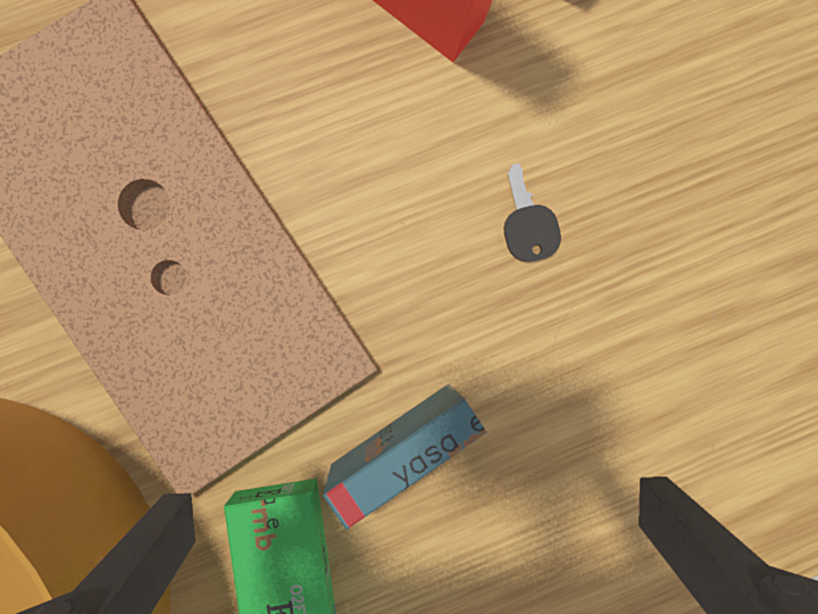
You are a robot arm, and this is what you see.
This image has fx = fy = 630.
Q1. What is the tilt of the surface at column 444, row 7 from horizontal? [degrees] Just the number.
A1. 90

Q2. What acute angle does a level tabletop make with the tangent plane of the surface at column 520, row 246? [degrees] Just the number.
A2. 0

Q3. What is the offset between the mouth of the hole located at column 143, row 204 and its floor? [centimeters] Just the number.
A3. 1

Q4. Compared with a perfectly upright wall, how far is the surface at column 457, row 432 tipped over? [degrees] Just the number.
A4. 90

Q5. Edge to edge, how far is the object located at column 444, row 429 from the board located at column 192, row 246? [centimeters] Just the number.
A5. 2

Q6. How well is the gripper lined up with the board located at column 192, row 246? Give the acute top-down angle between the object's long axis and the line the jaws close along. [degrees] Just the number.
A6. 58

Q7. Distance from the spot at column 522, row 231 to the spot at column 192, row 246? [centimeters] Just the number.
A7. 13

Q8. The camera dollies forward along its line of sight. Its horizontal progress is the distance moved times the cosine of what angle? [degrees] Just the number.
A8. 86

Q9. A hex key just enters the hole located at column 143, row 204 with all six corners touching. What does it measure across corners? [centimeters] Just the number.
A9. 2

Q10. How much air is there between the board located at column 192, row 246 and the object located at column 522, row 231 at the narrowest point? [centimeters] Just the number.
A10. 7

